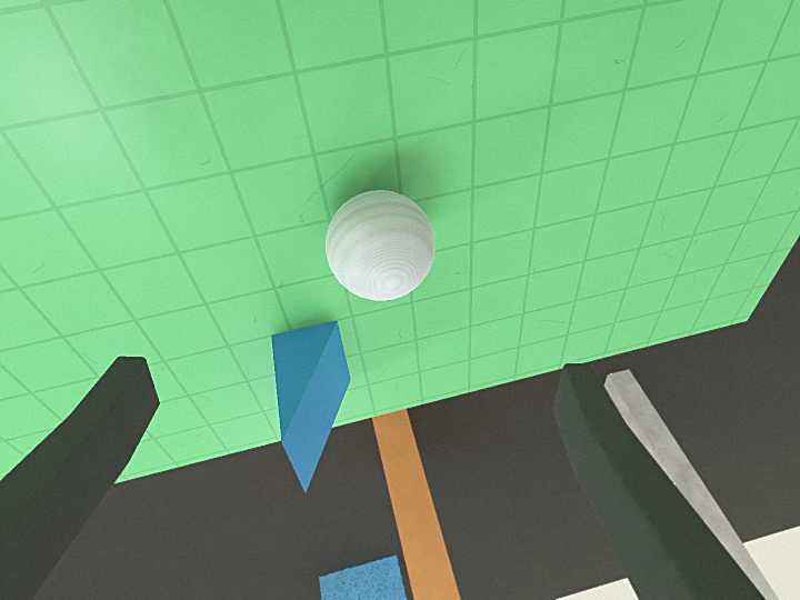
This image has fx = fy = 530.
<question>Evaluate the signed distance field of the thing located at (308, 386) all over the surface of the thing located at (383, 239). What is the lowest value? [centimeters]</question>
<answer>4.5 cm</answer>
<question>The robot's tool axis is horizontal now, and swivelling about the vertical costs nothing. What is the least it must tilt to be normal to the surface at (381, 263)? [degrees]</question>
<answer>65°</answer>
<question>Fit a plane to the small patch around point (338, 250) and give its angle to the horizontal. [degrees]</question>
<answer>67°</answer>
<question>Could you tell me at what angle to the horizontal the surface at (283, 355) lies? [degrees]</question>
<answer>90°</answer>
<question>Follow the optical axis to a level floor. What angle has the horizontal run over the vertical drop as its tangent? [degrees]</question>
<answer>48°</answer>
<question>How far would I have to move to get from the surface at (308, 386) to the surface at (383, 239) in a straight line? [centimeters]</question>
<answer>8.3 cm</answer>
